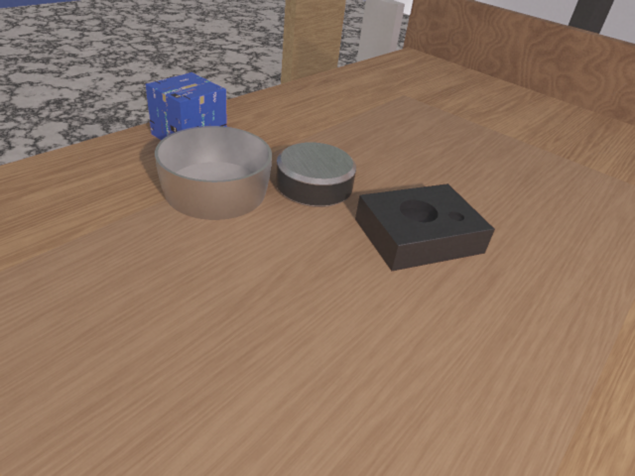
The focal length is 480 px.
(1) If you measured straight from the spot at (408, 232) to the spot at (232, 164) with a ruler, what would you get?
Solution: Roughly 0.22 meters.
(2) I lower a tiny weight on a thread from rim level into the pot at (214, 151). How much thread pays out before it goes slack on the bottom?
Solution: Roughly 0.04 meters.
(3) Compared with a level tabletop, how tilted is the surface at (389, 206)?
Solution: Roughly 0 deg.
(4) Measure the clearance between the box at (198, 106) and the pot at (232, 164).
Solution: Roughly 0.03 meters.
